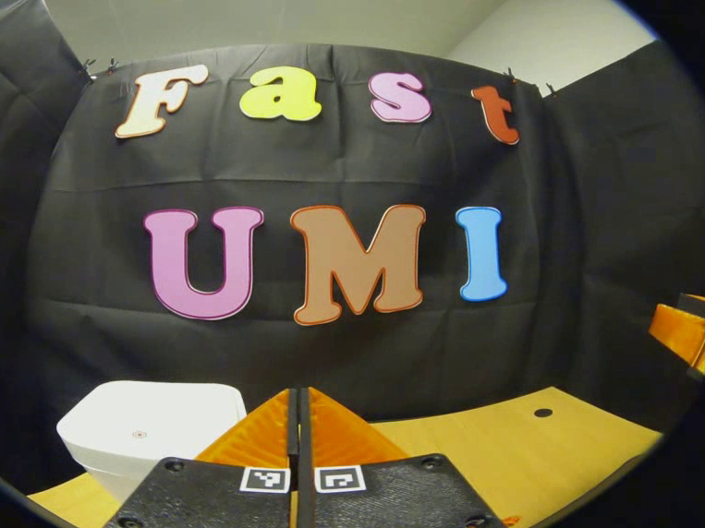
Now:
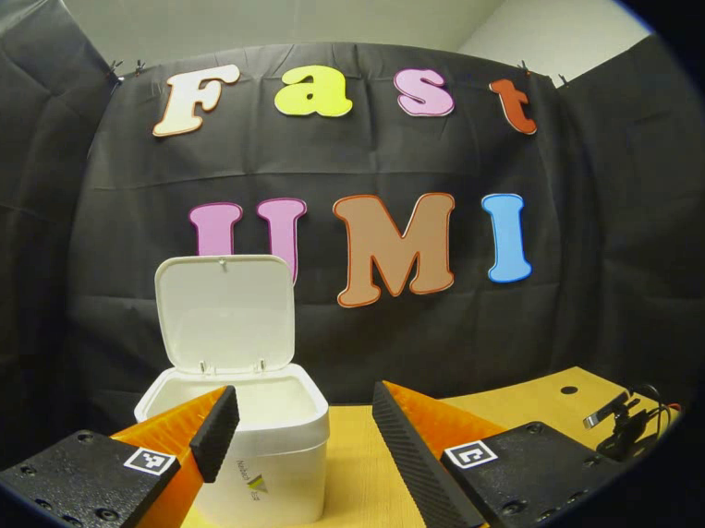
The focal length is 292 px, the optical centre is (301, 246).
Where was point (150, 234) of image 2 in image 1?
[107, 240]
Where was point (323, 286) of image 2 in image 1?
[280, 301]
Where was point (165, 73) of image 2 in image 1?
[135, 72]
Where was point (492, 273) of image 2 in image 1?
[464, 291]
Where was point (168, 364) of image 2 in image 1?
[121, 374]
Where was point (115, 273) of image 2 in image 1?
[70, 278]
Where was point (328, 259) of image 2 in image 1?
[286, 273]
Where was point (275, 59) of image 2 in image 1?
[246, 60]
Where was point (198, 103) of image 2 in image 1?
[162, 104]
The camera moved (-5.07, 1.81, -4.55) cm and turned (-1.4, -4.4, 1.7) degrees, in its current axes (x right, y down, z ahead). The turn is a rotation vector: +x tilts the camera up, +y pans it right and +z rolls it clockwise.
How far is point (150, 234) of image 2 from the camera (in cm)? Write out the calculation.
Same point in image 1: (107, 240)
Lens distortion: too large to triangulate
Depth by eye ~ 74.8 cm
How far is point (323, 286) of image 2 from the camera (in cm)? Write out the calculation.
Same point in image 1: (280, 301)
Lens distortion: too large to triangulate
Depth by eye ~ 71.5 cm
